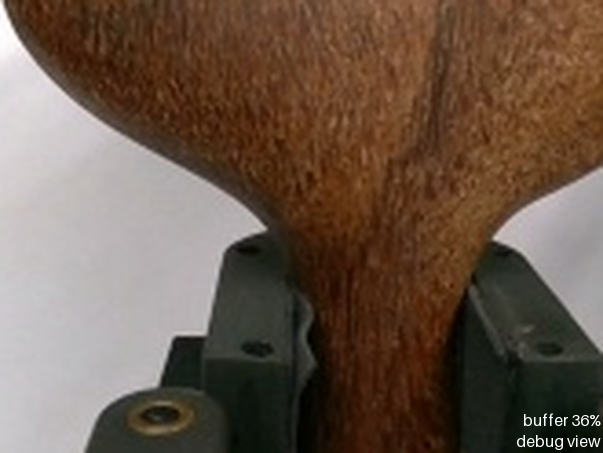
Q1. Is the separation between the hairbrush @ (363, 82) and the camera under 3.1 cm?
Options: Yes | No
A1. No

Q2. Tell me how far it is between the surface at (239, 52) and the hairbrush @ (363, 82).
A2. 1.2 cm

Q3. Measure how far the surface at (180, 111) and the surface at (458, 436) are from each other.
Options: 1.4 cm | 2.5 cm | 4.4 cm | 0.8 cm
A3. 4.4 cm

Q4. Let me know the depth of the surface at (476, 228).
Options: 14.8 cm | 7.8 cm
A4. 7.8 cm

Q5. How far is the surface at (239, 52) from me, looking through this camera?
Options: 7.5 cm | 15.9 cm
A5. 7.5 cm

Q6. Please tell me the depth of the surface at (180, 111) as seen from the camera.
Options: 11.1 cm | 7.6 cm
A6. 7.6 cm

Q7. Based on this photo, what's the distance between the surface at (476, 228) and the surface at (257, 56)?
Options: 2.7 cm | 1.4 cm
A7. 2.7 cm

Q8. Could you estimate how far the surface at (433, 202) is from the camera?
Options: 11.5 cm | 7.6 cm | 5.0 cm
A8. 7.6 cm

